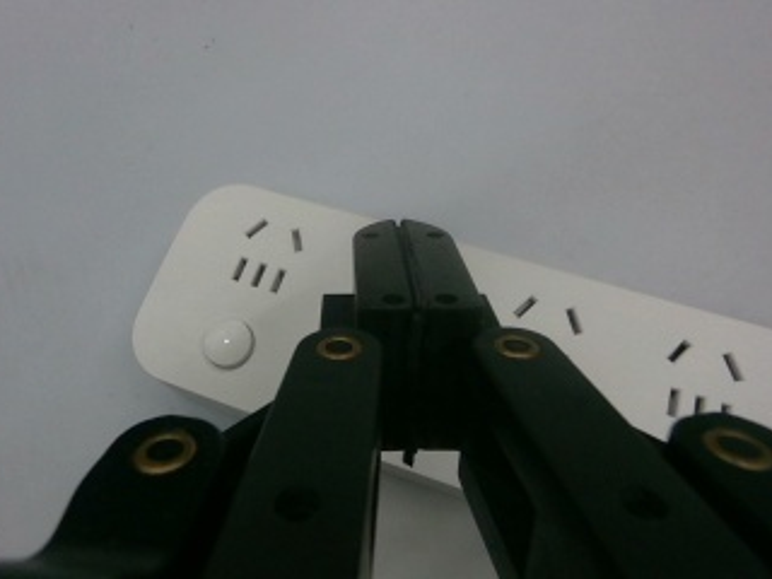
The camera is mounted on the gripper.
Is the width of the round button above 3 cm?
No.
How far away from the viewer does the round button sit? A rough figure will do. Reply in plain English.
Estimated at 15 cm.
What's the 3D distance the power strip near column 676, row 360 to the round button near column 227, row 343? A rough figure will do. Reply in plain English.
That's roughly 13 cm.
